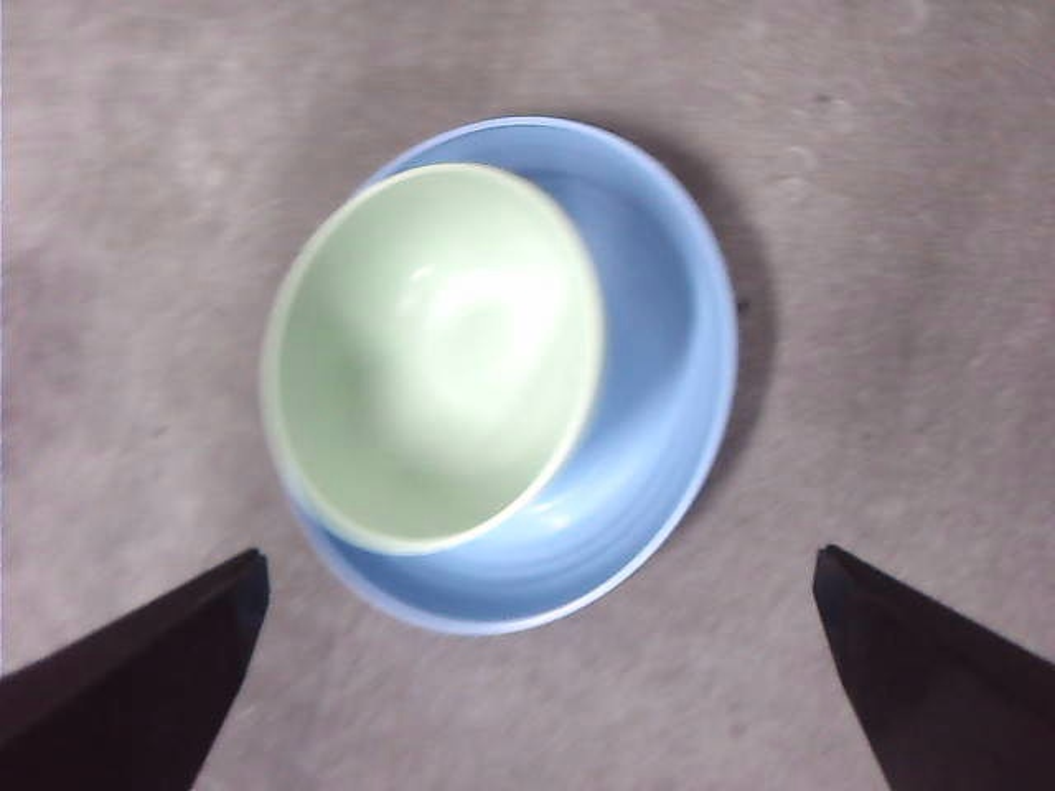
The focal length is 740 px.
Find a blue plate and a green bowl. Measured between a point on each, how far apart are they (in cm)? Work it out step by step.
Blue plate: at (628, 485), depth ≈ 28.2 cm
Green bowl: at (431, 366), depth ≈ 32.1 cm
Difference across the image ≈ 9.3 cm
Depth difference = 32.1 − 28.2 = 3.9 cm
Total distance = √(difference across the image² + depth difference²) = √(9.3² + 3.9²) = 10.1 cm
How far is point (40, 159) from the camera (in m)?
0.463
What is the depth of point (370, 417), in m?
0.311
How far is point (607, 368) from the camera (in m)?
0.296
